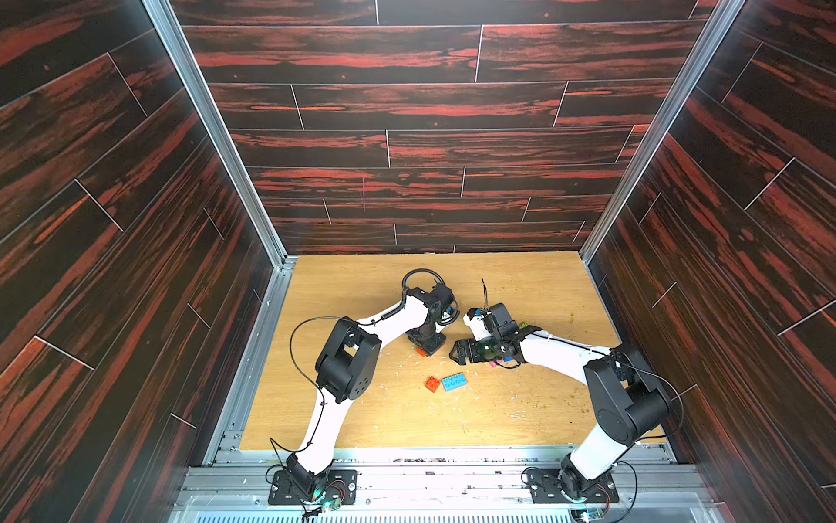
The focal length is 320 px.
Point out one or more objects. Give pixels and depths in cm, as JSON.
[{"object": "small red 2x2 lego brick", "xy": [432, 383], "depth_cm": 90.1}, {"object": "aluminium front rail", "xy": [396, 478], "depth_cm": 77.0}]
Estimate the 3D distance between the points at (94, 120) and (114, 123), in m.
0.039
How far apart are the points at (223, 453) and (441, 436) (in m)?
0.565
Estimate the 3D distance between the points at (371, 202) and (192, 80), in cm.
52.8
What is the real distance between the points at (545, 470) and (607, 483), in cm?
13.9
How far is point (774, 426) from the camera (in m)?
0.601
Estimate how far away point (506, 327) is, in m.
0.751
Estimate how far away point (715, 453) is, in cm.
72.5
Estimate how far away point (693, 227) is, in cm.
76.8
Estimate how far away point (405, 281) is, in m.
0.858
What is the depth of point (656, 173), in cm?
89.3
